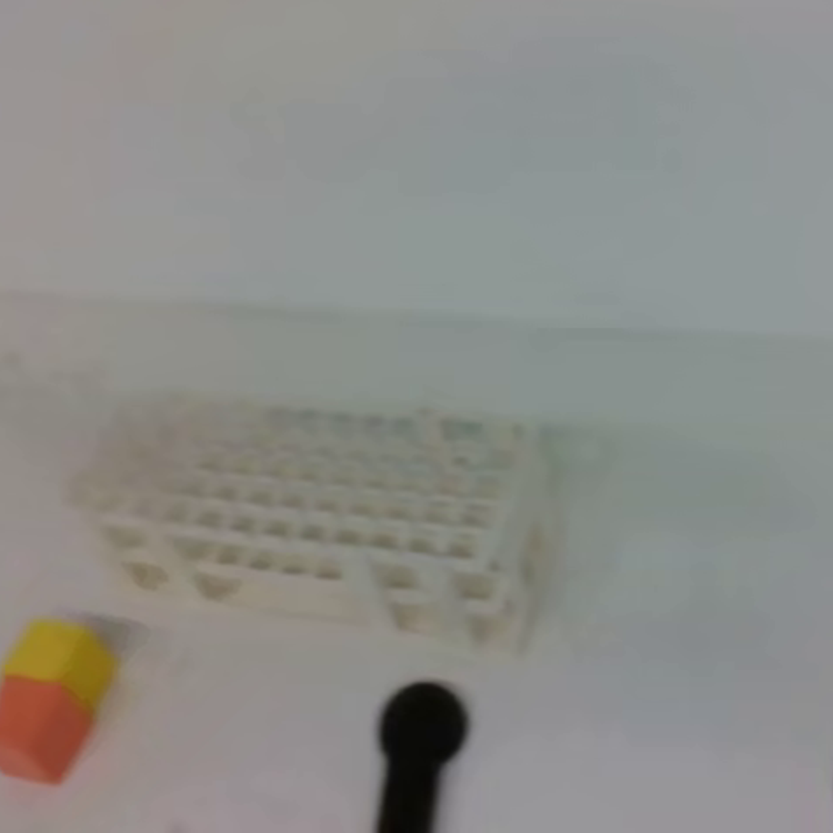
camera-to-yellow-and-orange block distance = 19.4 inches.
object width the yellow-and-orange block = 1.8 inches.
